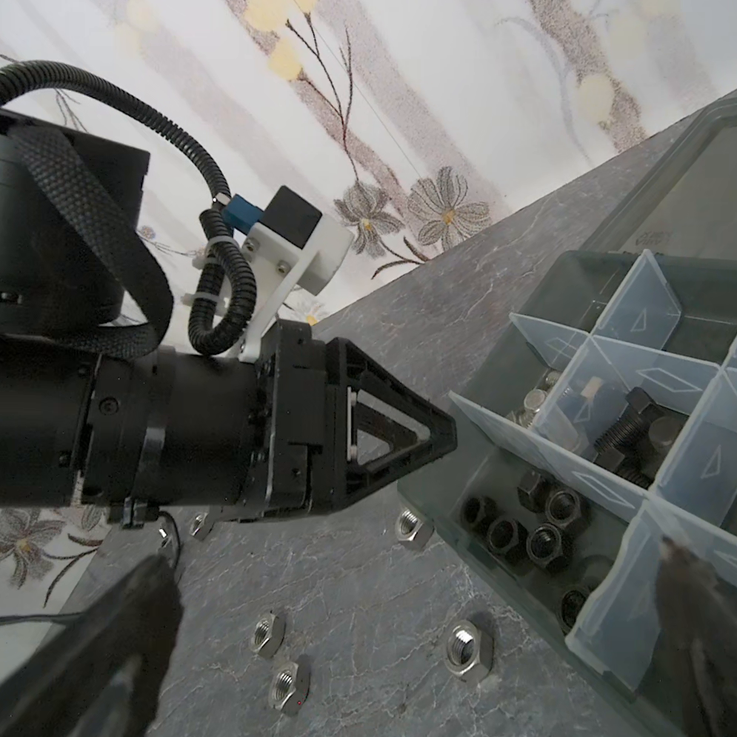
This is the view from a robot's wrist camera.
Between the claim that the wide thin nut at (271, 624) is further left than the black hex nut at (508, 534) and the claim that the black hex nut at (508, 534) is further left than the wide thin nut at (271, 624), which is correct, the first claim or the second claim? Return JSON.

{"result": "the first claim"}

After swapping the wide thin nut at (271, 624) with the black hex nut at (508, 534), is the black hex nut at (508, 534) on the right or left side of the wide thin nut at (271, 624), as seen by the camera? Return JSON.

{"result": "left"}

